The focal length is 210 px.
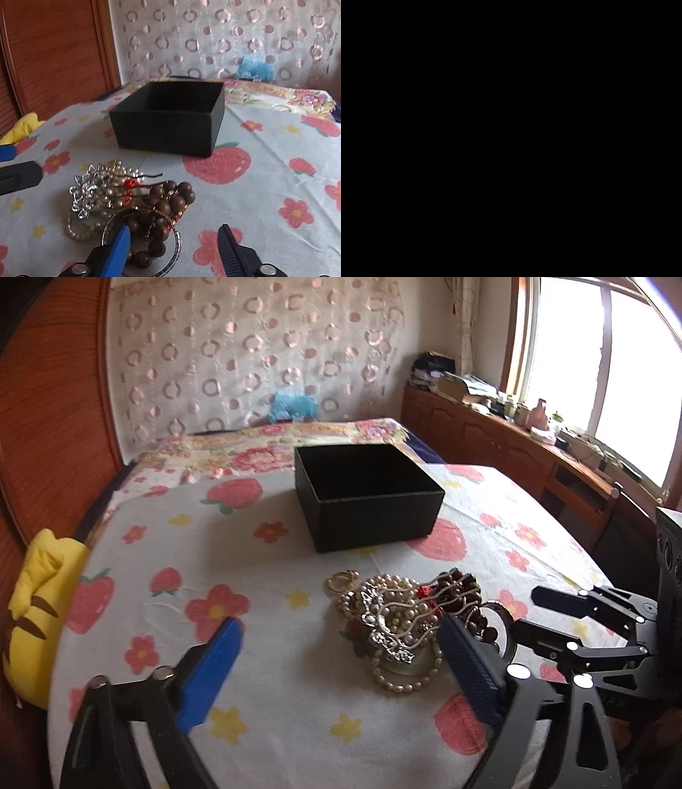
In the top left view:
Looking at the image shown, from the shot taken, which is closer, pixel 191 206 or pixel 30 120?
pixel 191 206

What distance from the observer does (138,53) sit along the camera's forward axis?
7.283 ft

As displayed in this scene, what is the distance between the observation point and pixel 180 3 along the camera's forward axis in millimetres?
1785

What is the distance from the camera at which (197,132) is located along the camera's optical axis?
224 mm

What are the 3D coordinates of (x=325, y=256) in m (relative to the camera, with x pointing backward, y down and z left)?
(-0.112, 0.088, -0.127)

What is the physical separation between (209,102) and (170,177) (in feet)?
0.512

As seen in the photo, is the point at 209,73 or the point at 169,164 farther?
the point at 209,73

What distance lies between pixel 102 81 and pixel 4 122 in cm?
75.6

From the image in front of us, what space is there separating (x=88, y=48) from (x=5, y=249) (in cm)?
129.1

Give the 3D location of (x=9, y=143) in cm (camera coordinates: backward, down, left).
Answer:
(-53.9, -1.4, 53.6)

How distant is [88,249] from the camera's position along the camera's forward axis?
0.486 feet

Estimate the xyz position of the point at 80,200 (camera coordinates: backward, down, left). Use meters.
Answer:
(-0.181, 0.057, 0.088)

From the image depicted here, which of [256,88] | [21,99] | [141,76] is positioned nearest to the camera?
[21,99]

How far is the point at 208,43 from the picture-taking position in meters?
1.927

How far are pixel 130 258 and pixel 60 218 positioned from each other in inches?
3.87

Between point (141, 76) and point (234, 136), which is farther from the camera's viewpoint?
point (141, 76)

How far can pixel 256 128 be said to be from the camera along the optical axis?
291 mm

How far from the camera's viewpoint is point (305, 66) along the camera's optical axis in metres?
1.637

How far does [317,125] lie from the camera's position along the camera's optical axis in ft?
0.953

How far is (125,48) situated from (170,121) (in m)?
2.311

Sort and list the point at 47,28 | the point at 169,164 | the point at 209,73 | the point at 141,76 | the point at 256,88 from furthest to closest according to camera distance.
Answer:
the point at 141,76 > the point at 209,73 > the point at 256,88 > the point at 47,28 > the point at 169,164

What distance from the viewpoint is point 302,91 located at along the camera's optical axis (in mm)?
1179

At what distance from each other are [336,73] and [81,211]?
7.673 feet
